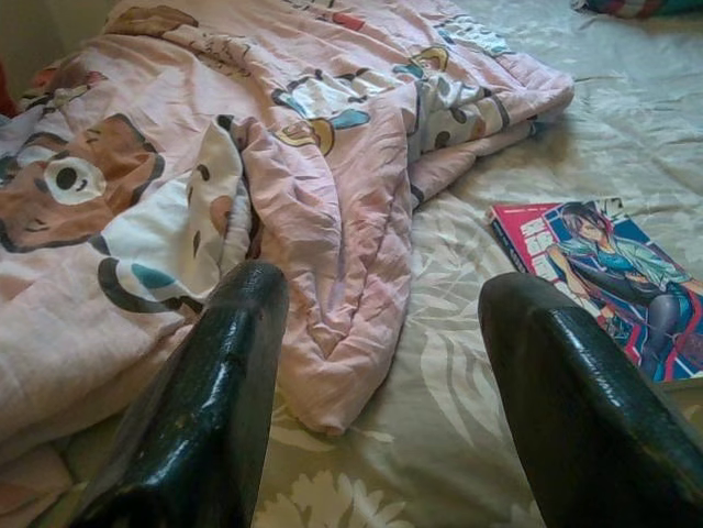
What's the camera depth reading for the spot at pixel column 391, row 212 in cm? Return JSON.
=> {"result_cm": 37.2}
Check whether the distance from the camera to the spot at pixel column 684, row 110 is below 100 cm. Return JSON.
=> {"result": true}
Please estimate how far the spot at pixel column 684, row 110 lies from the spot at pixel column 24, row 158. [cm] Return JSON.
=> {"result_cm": 86.1}
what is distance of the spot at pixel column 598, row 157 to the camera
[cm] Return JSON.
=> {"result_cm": 53.5}
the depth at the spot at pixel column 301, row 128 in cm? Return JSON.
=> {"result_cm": 45.2}
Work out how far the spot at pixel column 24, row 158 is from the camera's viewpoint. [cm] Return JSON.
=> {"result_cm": 44.2}
